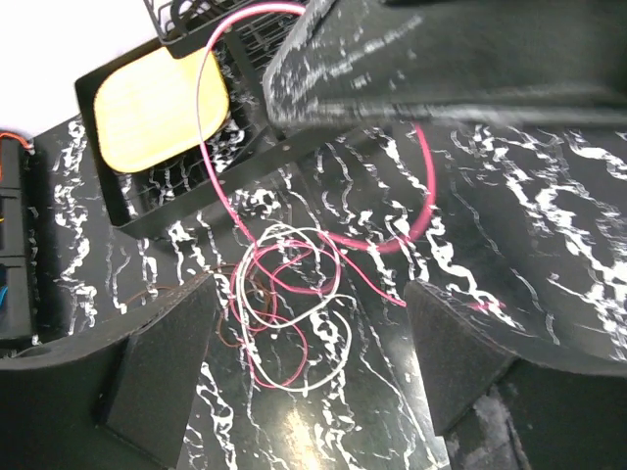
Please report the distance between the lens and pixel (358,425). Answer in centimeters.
41.9 cm from the camera.
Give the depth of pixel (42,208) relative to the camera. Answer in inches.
Roughly 24.2 in from the viewpoint.
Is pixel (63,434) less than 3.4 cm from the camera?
Nope
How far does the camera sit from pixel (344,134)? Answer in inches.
Its depth is about 21.3 in.
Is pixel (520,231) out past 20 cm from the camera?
Yep
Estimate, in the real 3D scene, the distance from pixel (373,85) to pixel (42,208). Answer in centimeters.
Around 70.7 cm.
